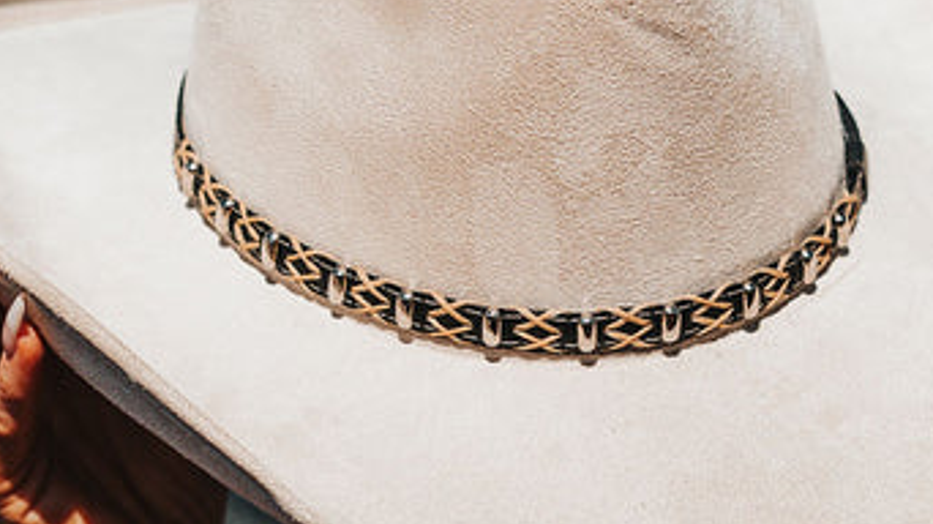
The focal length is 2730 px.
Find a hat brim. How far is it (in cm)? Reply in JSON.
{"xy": [647, 443], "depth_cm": 69.8}
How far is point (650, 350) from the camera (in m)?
0.71
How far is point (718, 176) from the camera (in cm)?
71.0
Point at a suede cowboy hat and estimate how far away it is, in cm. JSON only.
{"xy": [582, 200], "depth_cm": 69.6}
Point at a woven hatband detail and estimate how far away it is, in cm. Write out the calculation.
Location: (527, 323)
Edges: (222, 241), (811, 285)
Apparent span = sqrt((811 - 222)^2 + (285 - 241)^2) = 591 px
Physical span: about 15.4 cm
Depth = focal length * physical span / apparent span = 2730 * 15.4 / 591 = 71.1 cm
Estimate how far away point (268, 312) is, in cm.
71.4
